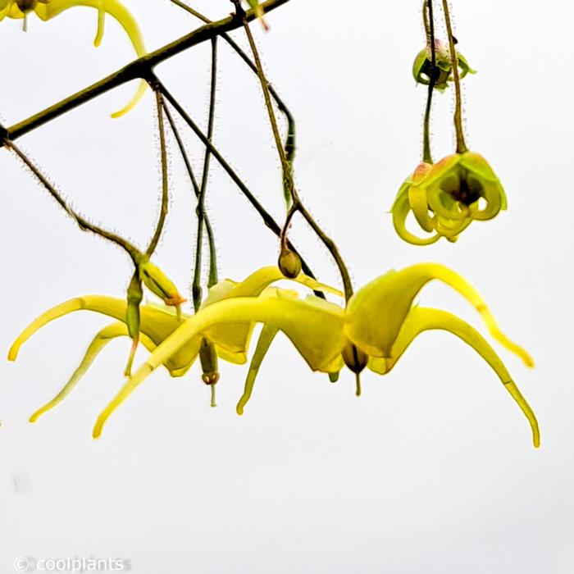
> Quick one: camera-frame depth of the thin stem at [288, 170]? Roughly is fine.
The camera is 23 cm from the thin stem at [288, 170].
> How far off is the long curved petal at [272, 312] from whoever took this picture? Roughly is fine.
Around 23 cm.
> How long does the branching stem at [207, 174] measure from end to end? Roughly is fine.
close to 4 cm
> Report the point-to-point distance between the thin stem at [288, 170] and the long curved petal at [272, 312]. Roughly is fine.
I'd say 2 cm.
